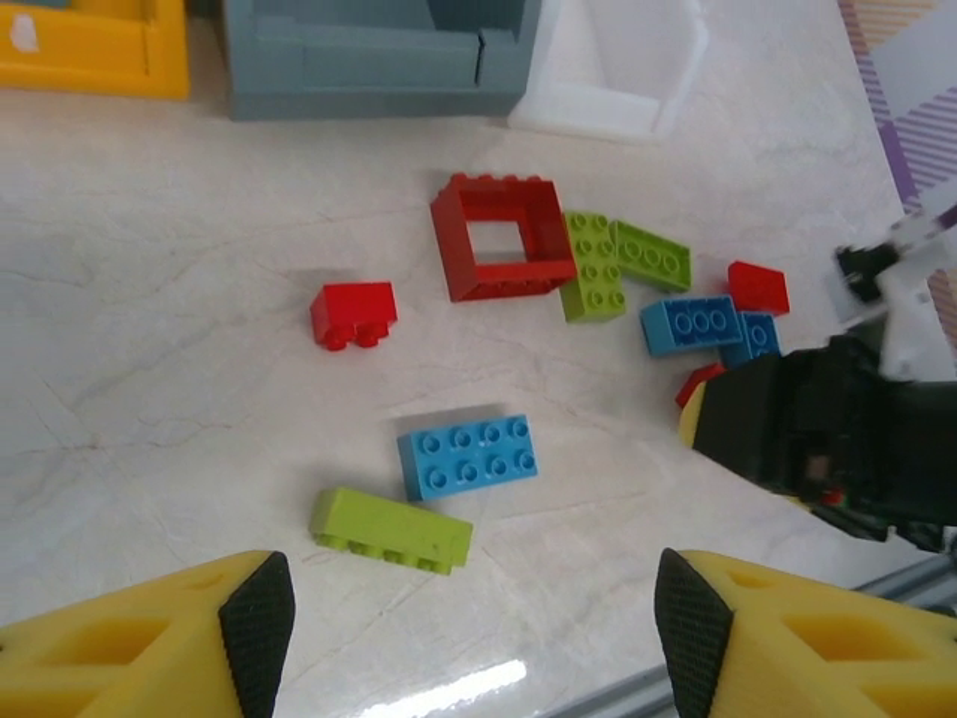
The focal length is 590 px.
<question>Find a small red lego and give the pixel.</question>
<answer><352, 314></answer>
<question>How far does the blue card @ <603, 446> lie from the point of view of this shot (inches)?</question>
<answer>not visible</answer>
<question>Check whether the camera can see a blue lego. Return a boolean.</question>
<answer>true</answer>
